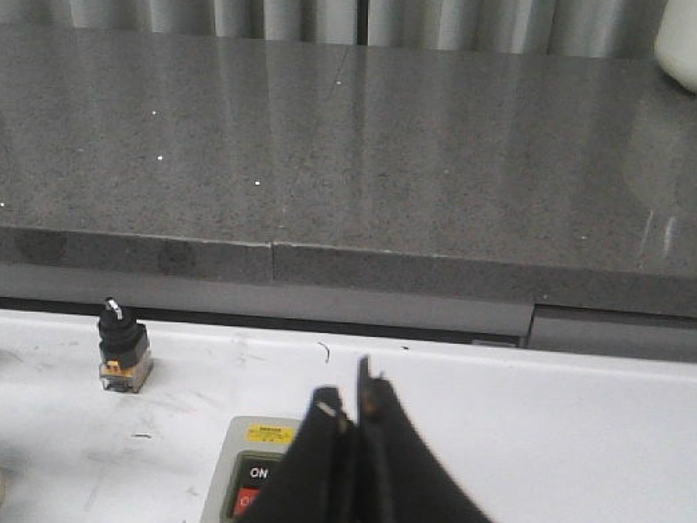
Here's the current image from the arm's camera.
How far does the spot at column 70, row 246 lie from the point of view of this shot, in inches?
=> ~22.0 inches
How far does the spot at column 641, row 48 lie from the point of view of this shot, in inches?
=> ~42.1 inches
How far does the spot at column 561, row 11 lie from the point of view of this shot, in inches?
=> ~41.6 inches
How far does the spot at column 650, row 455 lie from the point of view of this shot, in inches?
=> ~19.4 inches
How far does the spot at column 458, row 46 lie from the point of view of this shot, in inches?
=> ~41.9 inches
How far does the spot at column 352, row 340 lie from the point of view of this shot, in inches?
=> ~23.3 inches
